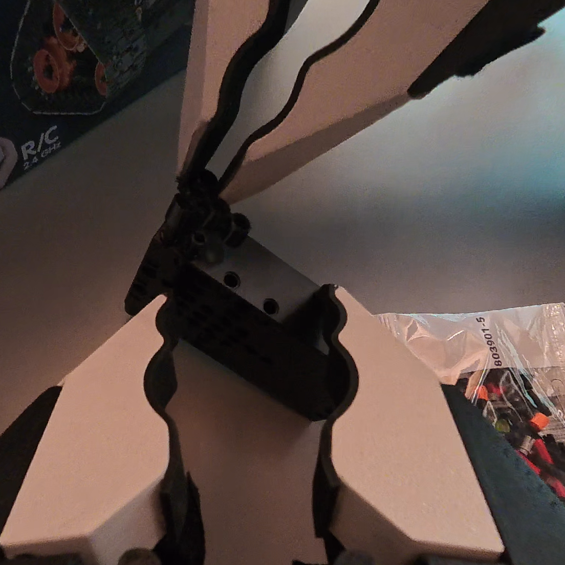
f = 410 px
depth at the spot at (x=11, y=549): 2 inches
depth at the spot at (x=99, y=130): 9 inches
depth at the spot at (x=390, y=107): 5 inches
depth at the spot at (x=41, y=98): 7 inches
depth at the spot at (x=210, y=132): 5 inches
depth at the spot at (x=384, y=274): 10 inches
